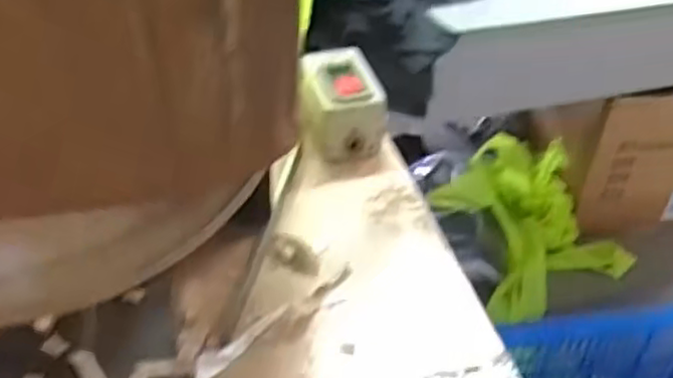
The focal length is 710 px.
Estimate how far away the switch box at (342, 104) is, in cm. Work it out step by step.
Opposite edges: (342, 48), (342, 161)
Actual size ≈ 9.2 cm
Size in pixels = 161 - 48 = 113 px
Depth = focal length * actual size / size in pixels = 710 * 9.2 / 113 = 57.8 cm
